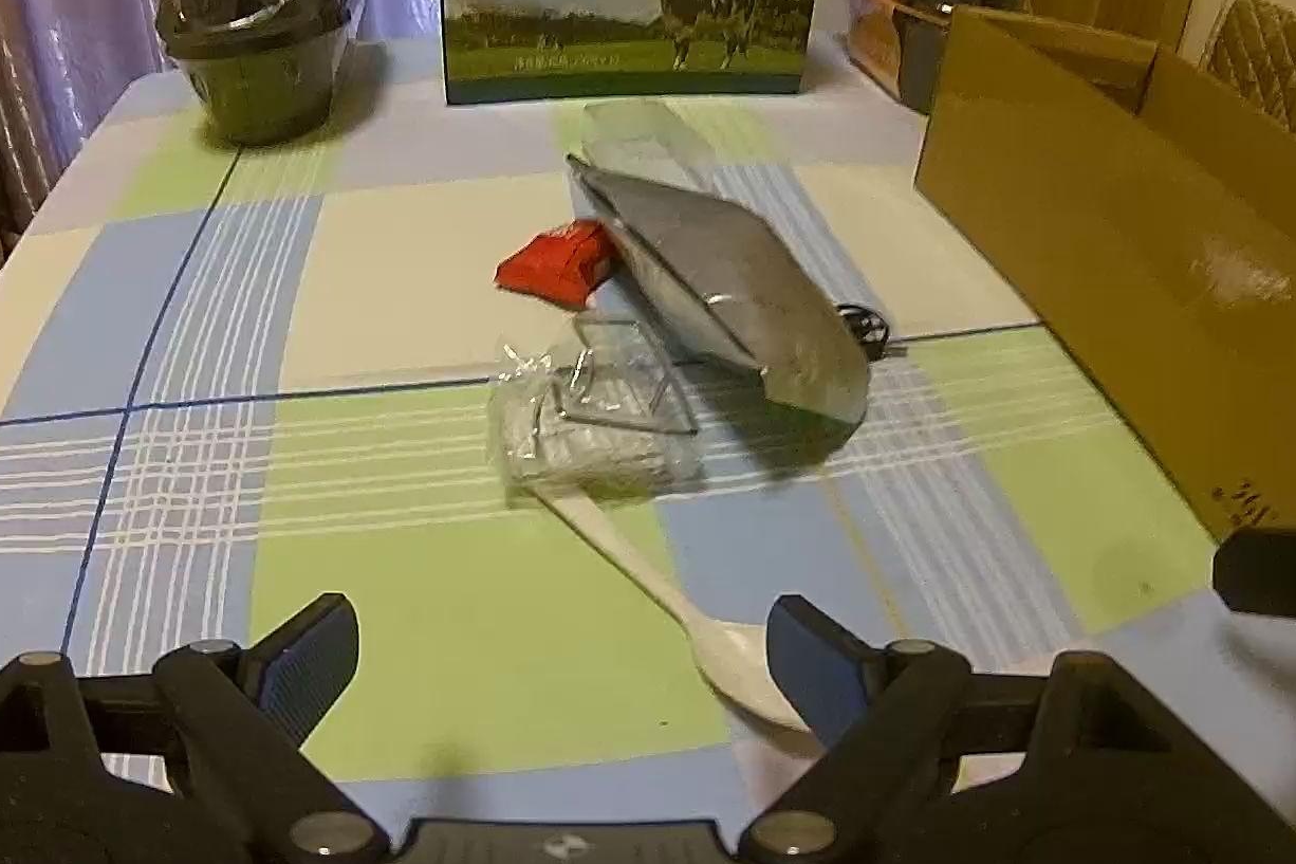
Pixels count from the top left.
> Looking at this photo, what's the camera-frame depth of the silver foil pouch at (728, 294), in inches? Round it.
Roughly 11 inches from the viewpoint.
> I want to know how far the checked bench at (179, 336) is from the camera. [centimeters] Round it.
35 centimeters.
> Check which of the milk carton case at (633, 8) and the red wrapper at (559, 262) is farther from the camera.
Farther: the milk carton case
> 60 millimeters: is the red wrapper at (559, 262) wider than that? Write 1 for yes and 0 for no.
0
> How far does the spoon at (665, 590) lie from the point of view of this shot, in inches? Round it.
Roughly 10 inches.
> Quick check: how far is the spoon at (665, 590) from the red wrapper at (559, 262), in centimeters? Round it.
The distance is about 17 centimeters.
